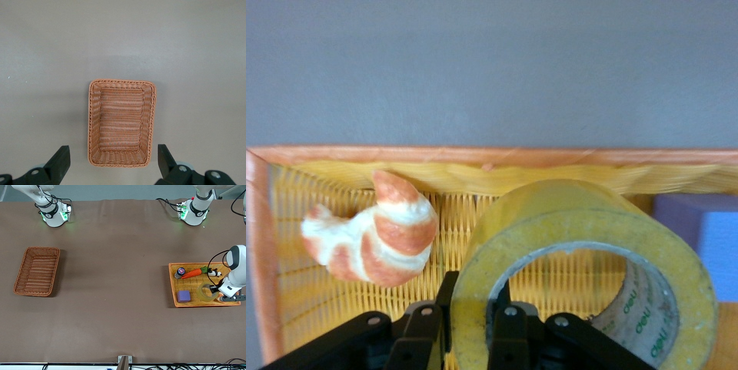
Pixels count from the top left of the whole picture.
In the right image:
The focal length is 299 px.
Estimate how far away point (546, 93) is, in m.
0.246
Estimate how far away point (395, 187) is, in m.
0.206
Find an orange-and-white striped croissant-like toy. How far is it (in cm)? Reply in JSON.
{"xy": [375, 229], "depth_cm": 21.2}
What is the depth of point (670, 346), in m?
0.124
